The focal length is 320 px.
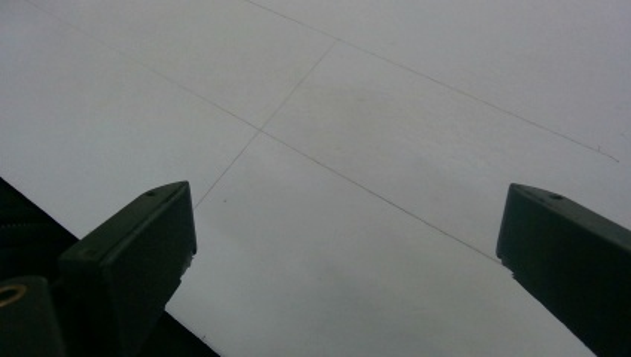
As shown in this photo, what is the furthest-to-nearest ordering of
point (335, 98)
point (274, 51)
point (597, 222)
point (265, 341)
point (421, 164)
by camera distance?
point (274, 51) > point (335, 98) > point (421, 164) > point (265, 341) > point (597, 222)

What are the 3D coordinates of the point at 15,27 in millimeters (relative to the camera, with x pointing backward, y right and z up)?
(-249, -231, 116)

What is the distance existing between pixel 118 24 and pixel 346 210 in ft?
0.75

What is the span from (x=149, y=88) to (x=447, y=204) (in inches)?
8.03

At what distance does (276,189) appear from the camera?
0.18m

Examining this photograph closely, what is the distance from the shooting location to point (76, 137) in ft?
0.67

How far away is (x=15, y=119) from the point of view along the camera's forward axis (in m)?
0.21

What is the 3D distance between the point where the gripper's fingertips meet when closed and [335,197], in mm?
68

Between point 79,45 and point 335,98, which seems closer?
point 335,98

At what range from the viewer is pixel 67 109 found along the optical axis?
214mm

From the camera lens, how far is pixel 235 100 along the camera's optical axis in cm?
21.2

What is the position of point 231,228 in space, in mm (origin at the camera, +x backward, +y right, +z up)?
(-175, -45, -27)

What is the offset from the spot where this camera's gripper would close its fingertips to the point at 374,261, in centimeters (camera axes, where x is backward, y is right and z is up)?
(-5.2, 2.1, -3.6)

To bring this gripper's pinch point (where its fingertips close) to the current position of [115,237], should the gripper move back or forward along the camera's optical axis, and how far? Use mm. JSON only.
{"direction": "back", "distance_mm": 50}

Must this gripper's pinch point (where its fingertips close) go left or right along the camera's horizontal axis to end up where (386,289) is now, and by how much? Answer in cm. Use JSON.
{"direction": "right", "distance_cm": 2.6}

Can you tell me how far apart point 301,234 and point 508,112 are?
0.15 m

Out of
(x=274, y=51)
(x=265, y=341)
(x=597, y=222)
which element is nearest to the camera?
(x=597, y=222)

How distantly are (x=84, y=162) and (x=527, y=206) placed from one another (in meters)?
0.23

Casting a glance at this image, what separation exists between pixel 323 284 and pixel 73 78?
0.22m

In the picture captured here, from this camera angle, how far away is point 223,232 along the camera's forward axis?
174 millimetres

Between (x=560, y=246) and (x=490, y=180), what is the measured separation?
0.11m

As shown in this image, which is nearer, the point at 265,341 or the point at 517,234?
the point at 517,234

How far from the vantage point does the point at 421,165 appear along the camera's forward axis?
18.7 centimetres

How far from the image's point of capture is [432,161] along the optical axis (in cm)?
18.8

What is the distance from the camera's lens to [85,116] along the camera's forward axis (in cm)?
21.1

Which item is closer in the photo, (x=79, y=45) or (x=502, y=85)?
(x=502, y=85)

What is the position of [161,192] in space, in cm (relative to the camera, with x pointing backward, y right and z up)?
(-8.4, -4.0, -0.4)
